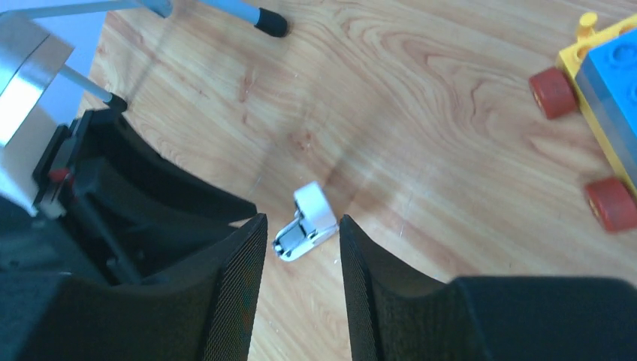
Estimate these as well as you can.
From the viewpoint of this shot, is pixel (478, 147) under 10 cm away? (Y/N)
N
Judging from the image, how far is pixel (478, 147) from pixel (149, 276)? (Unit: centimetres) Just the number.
21.8
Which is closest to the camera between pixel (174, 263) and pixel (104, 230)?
pixel (104, 230)
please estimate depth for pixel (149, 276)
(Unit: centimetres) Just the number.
19.2
